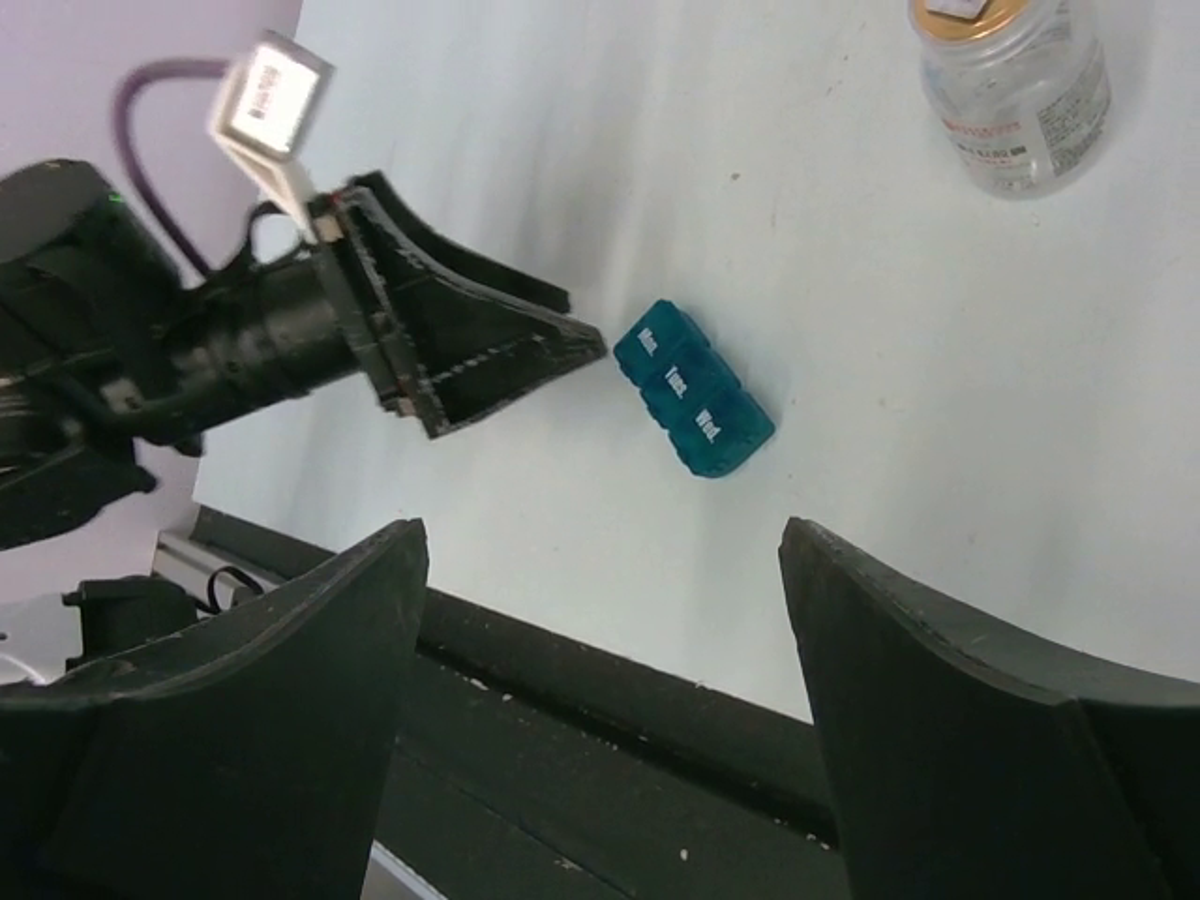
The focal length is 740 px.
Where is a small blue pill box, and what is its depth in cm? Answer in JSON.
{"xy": [694, 394], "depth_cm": 32.6}
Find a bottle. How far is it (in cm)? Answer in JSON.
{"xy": [1015, 74], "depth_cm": 22.2}
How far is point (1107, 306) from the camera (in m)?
0.250
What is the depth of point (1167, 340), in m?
0.238
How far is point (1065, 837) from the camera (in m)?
0.061
